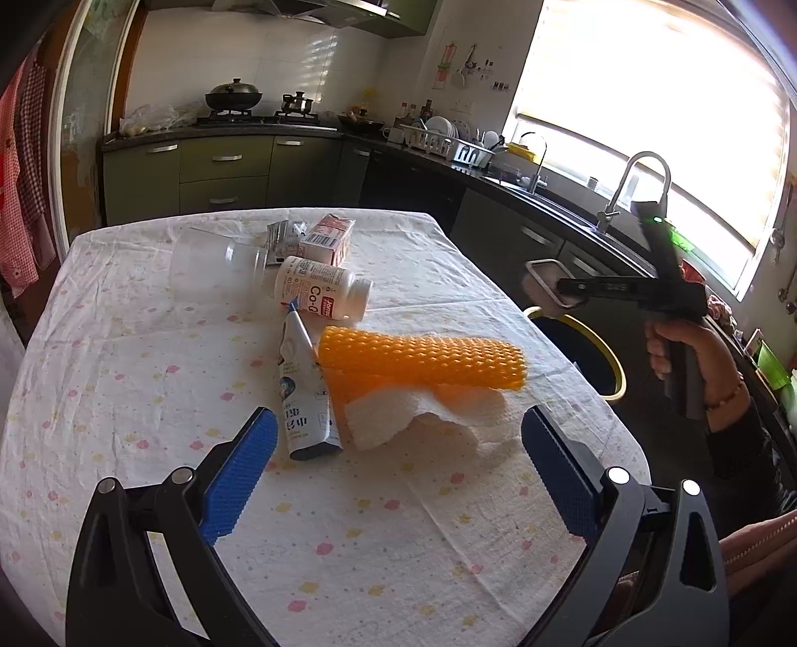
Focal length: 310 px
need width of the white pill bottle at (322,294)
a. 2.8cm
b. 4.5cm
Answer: b
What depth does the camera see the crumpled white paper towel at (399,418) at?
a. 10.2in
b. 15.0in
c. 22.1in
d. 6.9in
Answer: d
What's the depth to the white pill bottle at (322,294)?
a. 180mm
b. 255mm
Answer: b
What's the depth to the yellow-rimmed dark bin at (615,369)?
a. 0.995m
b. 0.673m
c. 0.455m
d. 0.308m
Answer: c
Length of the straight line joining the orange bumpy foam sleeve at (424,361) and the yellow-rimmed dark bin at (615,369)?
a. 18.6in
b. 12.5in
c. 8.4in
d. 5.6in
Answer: a
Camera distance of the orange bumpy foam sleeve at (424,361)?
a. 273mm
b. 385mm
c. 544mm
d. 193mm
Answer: d
